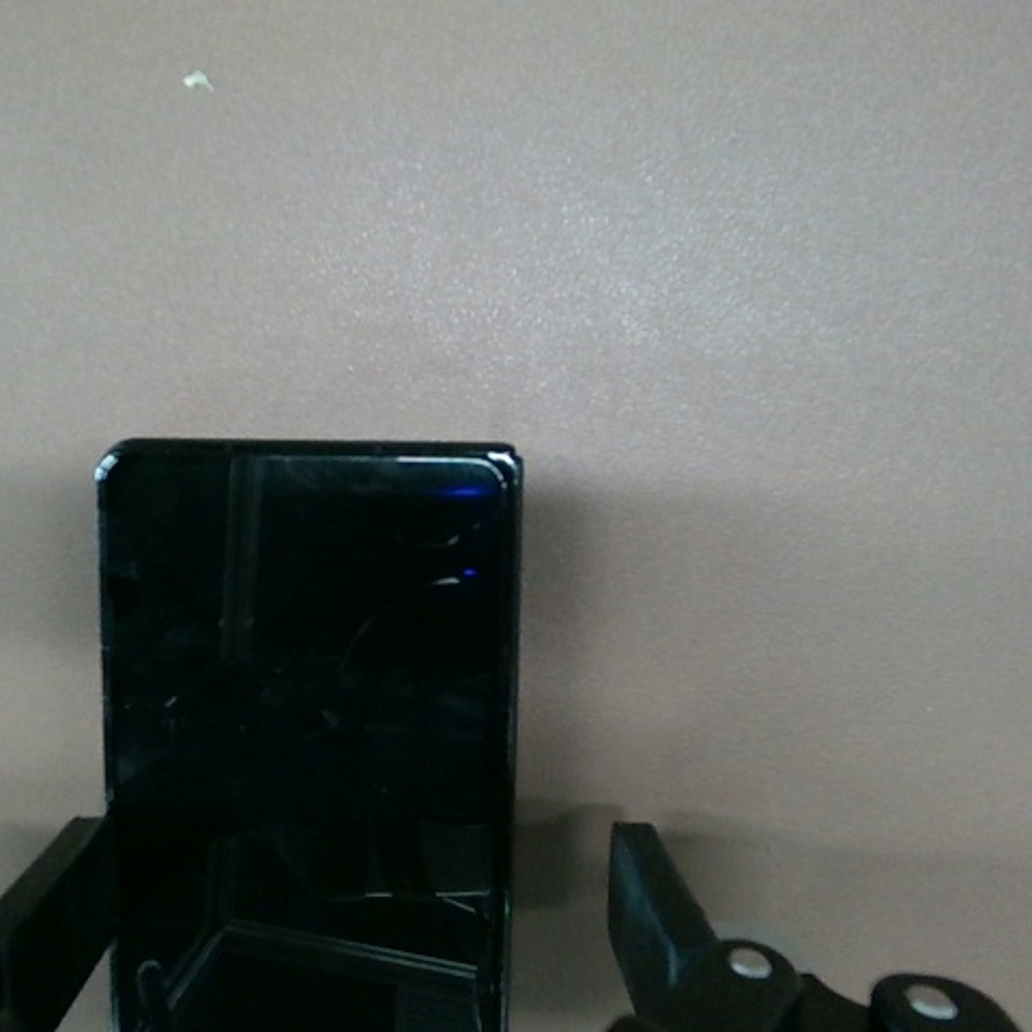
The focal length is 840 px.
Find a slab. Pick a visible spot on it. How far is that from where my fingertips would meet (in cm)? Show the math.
Where the fingertips would meet: at (367, 840), depth ≈ 16.4 cm
Slab: at (304, 643), depth ≈ 13.5 cm
Ahead = object depth - fingertip depth = 13.5 - 16.4 = -2.9 cm
Right of the fingertips ≈ -0.8 cm
Down from the fingertips ≈ -4.3 cm
Distance = √(ahead² + right² + down²) = √((-2.9)² + (-0.8)² + (-4.3)²) = 5.2 cm
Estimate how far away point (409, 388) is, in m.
0.142
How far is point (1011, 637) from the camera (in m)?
0.142
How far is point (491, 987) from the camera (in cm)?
14.0
